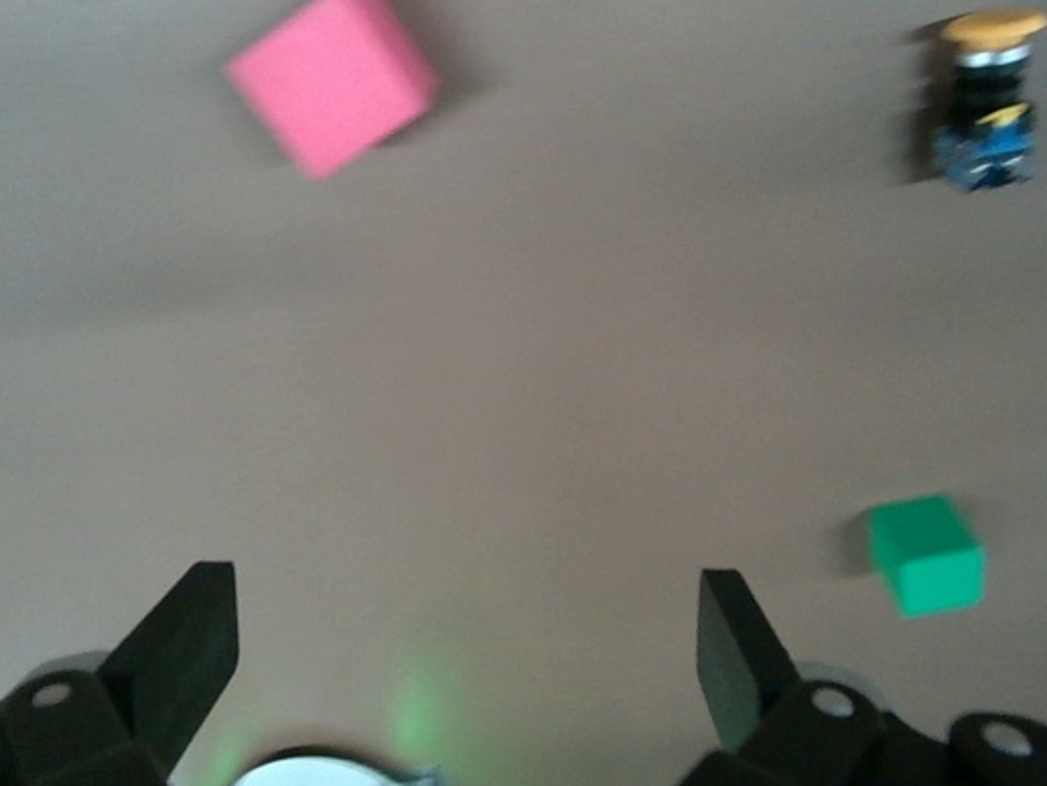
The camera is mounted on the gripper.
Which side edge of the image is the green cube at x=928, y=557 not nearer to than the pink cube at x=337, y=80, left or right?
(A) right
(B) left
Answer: (B)
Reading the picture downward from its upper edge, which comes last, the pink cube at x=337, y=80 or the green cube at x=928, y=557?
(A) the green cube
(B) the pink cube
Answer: (A)
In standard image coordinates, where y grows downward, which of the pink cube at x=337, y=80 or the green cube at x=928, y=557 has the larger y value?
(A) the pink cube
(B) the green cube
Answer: (B)
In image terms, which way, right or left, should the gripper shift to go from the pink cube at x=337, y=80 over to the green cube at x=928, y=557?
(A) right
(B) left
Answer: (A)
